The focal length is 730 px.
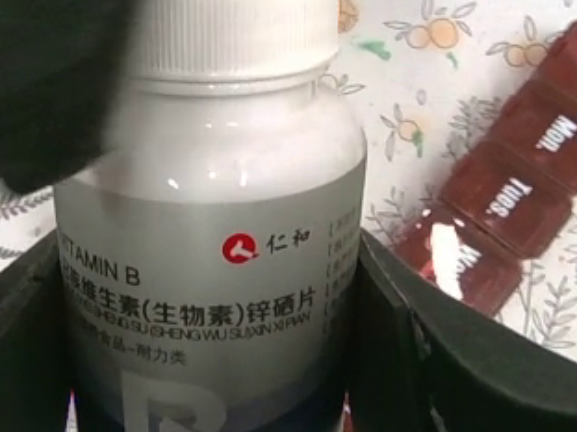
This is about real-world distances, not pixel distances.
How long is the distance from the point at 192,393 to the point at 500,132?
0.185 m

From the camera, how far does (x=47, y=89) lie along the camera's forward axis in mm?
69

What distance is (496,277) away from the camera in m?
0.253

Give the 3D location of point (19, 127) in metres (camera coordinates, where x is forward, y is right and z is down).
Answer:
(0.071, -0.027, -0.009)

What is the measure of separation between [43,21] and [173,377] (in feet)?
0.199

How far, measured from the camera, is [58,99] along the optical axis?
0.070m

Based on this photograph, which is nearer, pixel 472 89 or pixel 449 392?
pixel 449 392

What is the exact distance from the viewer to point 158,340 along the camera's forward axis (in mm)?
106

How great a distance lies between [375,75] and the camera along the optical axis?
0.952ft

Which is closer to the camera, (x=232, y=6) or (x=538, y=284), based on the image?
(x=232, y=6)

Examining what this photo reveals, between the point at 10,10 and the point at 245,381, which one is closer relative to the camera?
the point at 10,10

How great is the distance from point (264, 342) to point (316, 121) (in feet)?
0.108

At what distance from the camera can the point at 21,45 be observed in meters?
0.067

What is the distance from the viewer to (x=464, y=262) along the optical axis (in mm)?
254

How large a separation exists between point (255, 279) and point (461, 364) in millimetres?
31

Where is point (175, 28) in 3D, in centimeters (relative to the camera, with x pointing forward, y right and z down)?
(9.0, -1.4, -2.4)

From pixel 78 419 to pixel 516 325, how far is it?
185 mm

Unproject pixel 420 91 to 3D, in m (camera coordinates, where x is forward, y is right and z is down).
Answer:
(0.288, 0.051, -0.049)

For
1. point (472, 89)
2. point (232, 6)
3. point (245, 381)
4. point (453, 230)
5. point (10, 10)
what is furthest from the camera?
point (472, 89)

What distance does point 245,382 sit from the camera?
111 millimetres

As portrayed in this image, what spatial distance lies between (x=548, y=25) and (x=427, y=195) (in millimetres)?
84

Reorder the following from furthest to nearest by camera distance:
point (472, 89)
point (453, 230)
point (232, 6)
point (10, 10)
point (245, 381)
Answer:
point (472, 89)
point (453, 230)
point (245, 381)
point (232, 6)
point (10, 10)

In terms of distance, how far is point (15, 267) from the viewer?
116mm
